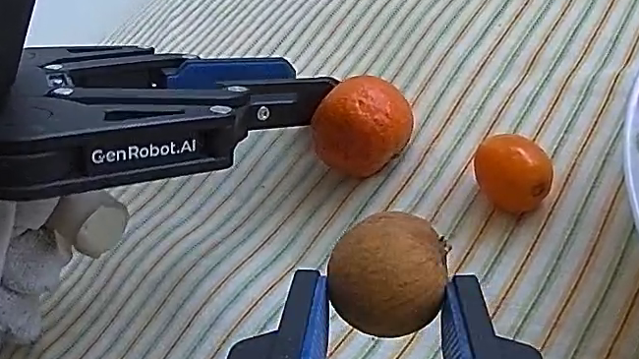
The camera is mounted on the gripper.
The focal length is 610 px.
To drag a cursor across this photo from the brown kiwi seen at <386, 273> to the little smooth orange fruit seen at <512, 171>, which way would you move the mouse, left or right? right
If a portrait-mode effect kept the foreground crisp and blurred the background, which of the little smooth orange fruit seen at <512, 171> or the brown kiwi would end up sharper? the brown kiwi
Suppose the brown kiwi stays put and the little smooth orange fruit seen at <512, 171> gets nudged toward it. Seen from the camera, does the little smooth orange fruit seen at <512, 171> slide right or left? left
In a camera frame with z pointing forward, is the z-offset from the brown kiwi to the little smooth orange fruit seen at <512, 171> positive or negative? positive
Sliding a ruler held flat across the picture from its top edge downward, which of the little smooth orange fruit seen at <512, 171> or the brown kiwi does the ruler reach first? the little smooth orange fruit
